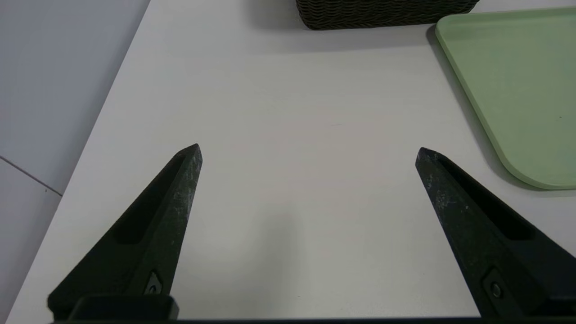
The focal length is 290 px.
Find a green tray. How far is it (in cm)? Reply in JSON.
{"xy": [509, 48], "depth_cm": 36.2}
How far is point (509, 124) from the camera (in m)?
0.30
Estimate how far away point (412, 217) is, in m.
0.25
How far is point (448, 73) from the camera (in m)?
0.35
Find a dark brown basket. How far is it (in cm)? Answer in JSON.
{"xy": [325, 14], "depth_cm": 38.5}
